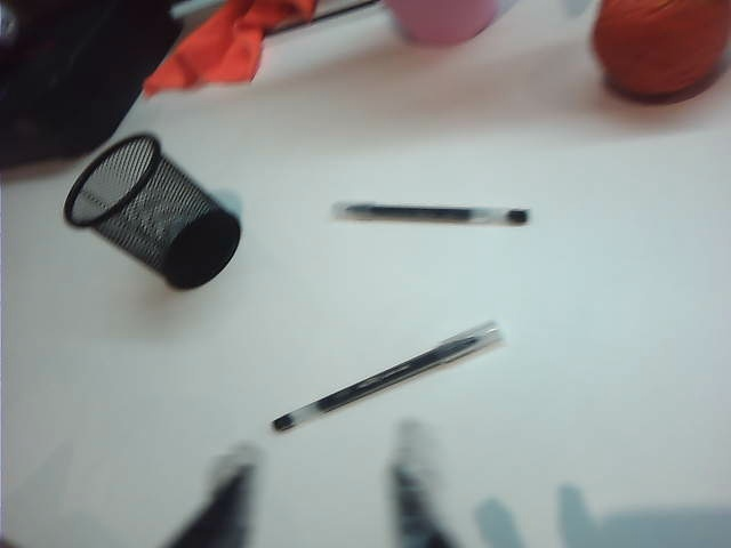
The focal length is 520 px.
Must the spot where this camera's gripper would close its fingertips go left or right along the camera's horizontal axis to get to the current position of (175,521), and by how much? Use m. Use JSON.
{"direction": "left", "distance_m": 0.113}

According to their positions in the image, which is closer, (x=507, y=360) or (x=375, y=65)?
(x=507, y=360)

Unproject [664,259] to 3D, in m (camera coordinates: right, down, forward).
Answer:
(0.154, -0.007, 0.275)

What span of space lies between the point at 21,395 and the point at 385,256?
0.370 m

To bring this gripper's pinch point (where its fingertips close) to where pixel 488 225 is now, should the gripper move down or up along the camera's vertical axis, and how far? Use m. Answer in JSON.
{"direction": "up", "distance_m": 0.068}

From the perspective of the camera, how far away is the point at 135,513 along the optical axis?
343 millimetres

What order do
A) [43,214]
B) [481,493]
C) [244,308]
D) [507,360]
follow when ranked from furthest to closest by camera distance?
[43,214]
[244,308]
[507,360]
[481,493]

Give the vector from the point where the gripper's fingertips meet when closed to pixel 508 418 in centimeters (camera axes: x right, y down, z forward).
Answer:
(7.9, 3.8, 17.1)

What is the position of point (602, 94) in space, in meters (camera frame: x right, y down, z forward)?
(0.158, -0.122, 0.357)

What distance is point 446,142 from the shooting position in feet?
1.322

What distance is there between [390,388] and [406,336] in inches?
1.36

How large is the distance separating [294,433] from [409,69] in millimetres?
337

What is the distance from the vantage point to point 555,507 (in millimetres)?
236

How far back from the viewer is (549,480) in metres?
0.243

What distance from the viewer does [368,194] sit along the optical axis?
1.344 feet

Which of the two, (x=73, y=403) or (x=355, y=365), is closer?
(x=355, y=365)

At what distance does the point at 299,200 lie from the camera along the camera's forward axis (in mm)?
446

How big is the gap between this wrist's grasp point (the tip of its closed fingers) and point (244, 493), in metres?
0.247

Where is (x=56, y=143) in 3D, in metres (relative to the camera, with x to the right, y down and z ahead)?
(-0.404, -0.165, 0.668)

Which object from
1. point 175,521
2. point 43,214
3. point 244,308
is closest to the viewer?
point 175,521

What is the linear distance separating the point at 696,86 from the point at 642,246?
0.123m

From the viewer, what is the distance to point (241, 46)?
0.625 meters

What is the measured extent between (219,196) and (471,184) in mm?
259

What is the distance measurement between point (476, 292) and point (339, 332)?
9.5cm

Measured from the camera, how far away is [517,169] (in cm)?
35.4

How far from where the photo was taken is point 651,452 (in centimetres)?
23.1

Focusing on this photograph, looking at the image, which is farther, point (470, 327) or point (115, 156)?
point (115, 156)
